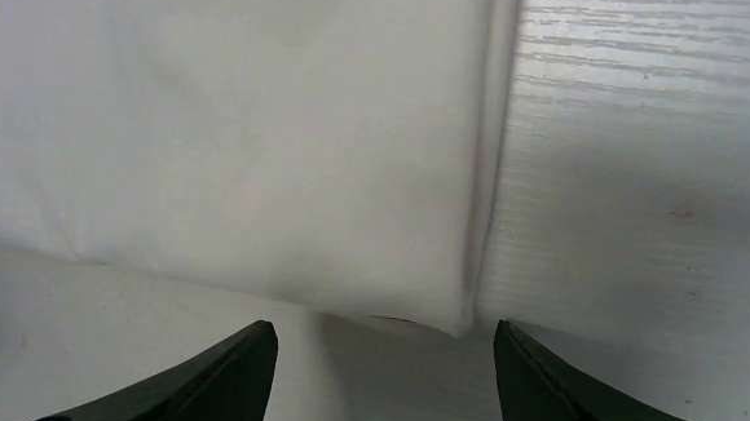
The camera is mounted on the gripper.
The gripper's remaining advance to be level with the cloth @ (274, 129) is 2 in.
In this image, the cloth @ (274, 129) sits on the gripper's left.
